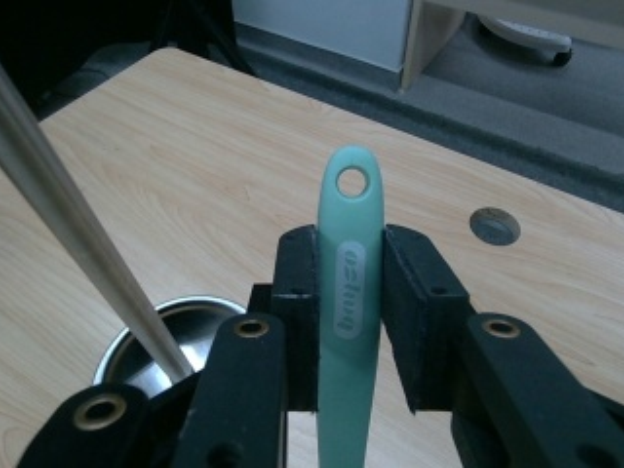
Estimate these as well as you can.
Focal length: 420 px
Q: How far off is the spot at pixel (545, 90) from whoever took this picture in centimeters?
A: I'd say 154.3 cm.
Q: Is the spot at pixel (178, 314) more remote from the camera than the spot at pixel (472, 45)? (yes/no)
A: no
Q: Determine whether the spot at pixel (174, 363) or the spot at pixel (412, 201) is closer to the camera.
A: I'd say the spot at pixel (174, 363).
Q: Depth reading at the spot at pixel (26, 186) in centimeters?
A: The depth is 15.0 cm.
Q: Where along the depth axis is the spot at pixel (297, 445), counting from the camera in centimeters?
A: About 30.4 cm.
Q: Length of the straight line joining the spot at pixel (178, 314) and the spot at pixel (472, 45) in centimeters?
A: Somewhere around 178.5 cm.
